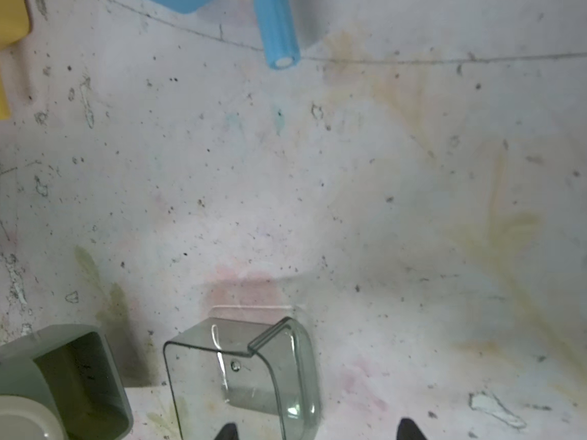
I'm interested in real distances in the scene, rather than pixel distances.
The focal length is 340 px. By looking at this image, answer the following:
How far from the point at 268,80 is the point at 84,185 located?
0.405 feet

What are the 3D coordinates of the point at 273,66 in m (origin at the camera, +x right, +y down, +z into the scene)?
(-0.006, -0.044, 0.111)

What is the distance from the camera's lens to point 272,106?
133mm

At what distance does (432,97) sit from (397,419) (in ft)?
0.36

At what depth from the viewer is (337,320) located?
134 mm

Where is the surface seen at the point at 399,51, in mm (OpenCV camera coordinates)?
(34, -49, 109)

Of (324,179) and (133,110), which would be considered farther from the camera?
(133,110)

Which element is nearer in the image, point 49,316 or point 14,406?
point 14,406

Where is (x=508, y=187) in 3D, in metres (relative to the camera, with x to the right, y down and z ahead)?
(0.065, -0.009, 0.100)

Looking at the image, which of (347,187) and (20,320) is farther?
(20,320)

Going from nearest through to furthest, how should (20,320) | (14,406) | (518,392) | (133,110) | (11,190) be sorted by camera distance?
(518,392) < (14,406) < (133,110) < (11,190) < (20,320)

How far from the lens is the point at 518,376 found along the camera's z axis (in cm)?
10.6

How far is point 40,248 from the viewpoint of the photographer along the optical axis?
0.739 feet

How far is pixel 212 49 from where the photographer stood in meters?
0.14

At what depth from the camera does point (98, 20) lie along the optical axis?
168mm

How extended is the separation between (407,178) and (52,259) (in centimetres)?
21.8

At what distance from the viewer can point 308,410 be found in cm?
14.6

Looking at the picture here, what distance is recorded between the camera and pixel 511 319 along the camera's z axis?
10.4 centimetres

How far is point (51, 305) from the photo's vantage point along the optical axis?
232mm

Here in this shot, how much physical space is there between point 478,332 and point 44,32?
237mm

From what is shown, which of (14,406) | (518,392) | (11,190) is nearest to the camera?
(518,392)

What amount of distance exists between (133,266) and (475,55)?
0.18 meters

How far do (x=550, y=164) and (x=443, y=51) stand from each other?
0.142ft
